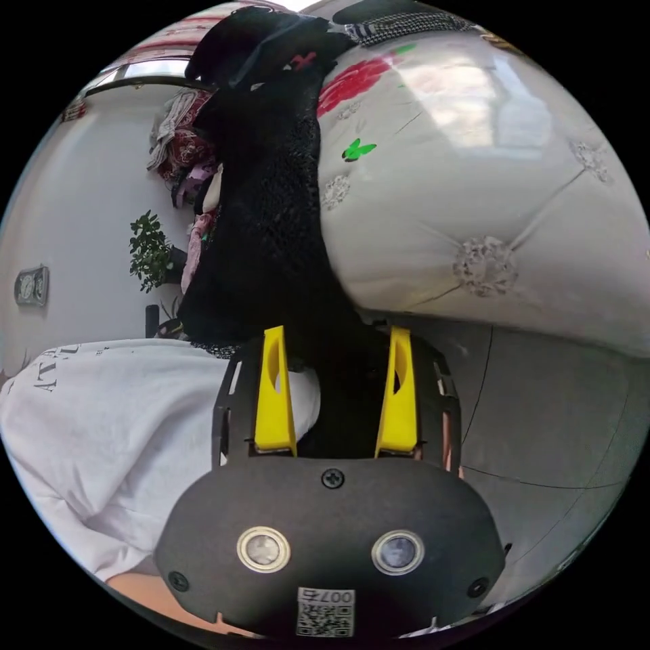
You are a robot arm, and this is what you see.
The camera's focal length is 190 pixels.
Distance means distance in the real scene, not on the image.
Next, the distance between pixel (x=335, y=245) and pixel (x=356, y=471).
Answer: Around 16.1 cm
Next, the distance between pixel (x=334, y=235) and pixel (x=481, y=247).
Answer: Around 11.6 cm
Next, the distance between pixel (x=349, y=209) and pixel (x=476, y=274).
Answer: Around 10.7 cm
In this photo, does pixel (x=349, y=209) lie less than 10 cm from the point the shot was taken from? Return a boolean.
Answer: False
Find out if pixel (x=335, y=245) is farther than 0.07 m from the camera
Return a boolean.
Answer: True
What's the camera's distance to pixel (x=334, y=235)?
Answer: Around 15.4 cm
